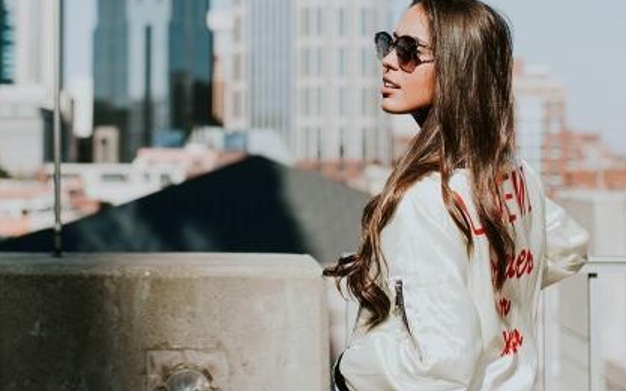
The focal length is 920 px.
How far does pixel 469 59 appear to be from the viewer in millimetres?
1707

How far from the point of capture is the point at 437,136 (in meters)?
1.70

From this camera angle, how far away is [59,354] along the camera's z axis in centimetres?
247

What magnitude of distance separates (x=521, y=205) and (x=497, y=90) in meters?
0.21

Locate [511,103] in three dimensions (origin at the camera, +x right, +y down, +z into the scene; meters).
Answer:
(0.37, -0.18, 1.77)

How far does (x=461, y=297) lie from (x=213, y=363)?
1083 mm

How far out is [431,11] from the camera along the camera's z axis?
1736 millimetres

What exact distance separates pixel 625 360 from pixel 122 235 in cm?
520

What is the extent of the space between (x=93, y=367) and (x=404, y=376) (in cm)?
116

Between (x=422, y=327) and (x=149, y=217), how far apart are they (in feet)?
30.6

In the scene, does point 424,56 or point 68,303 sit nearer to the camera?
point 424,56

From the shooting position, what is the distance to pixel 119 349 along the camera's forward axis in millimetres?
2464

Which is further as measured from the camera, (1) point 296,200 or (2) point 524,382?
(1) point 296,200

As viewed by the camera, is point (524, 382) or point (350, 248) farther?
point (350, 248)

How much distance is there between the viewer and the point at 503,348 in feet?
5.73

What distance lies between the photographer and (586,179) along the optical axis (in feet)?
207

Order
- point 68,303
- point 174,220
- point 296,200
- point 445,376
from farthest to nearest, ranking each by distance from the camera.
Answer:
point 296,200 > point 174,220 > point 68,303 > point 445,376

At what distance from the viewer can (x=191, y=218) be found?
36.8 ft

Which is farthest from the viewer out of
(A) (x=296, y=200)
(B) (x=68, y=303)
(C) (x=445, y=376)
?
(A) (x=296, y=200)

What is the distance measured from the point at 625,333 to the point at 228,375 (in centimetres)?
616

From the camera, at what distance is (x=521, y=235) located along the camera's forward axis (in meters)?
1.71

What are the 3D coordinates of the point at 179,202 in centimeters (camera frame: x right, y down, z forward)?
(-169, 9, 1160)

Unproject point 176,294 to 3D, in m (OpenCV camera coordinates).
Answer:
(-0.36, 0.26, 2.46)
